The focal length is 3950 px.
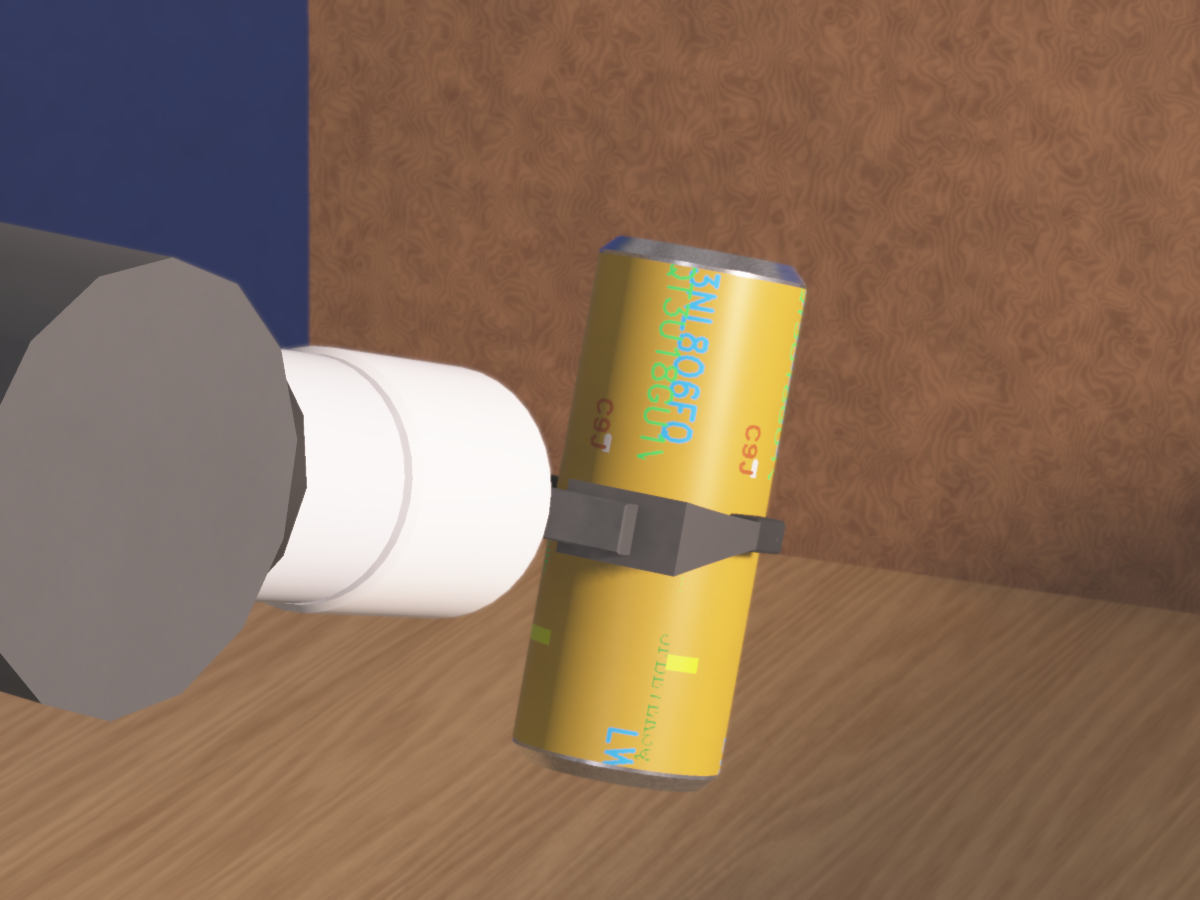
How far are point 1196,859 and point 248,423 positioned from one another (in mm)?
1117

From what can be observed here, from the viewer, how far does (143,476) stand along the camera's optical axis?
0.720 meters

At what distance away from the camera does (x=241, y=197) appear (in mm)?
4031

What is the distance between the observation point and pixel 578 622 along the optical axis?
3.208 feet

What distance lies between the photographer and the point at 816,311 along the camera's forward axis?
7.144 feet

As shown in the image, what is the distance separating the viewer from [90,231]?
409.3 cm

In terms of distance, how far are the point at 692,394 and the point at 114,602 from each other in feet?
0.913

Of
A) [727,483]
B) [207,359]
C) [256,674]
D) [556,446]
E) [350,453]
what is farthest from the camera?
[556,446]

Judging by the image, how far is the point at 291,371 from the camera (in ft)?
2.676

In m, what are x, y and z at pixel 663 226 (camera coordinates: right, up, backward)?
(0.035, 0.124, -2.202)

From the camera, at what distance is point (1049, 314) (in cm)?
212.4

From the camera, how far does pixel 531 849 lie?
1.786m

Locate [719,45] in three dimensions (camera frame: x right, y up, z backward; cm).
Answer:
(6.5, 22.1, -216.2)

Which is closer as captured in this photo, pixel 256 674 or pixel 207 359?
pixel 207 359

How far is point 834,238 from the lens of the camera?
85.14 inches

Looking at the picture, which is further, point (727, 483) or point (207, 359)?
point (727, 483)

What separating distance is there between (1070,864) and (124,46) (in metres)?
2.427

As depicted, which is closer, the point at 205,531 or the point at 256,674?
the point at 205,531

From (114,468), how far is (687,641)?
288 millimetres

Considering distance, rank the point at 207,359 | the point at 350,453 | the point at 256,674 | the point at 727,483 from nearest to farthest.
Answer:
the point at 207,359, the point at 350,453, the point at 727,483, the point at 256,674

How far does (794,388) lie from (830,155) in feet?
0.441

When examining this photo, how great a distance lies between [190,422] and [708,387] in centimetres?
26.5

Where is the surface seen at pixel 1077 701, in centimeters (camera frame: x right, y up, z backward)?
(24.1, -12.7, -199.3)
